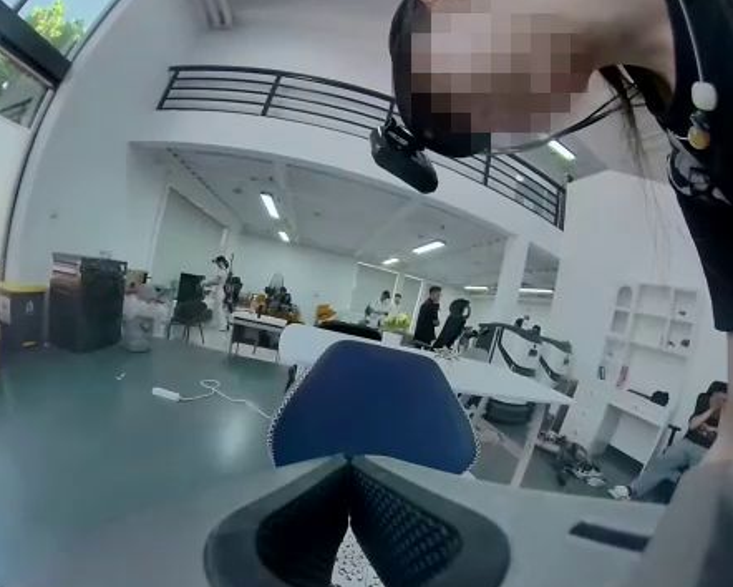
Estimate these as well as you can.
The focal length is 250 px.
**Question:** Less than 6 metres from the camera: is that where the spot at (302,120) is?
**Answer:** Yes

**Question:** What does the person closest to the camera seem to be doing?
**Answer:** Leaning over near the gripper

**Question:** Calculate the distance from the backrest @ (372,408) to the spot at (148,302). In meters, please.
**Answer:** Approx. 3.31 metres

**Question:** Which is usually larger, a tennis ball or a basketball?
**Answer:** A basketball

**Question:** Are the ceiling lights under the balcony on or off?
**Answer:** On

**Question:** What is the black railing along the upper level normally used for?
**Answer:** It keeps people from falling off the edge.

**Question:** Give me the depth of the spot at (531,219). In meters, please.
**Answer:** Approx. 3.28 metres

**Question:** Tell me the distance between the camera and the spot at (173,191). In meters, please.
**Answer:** Approx. 3.55 metres

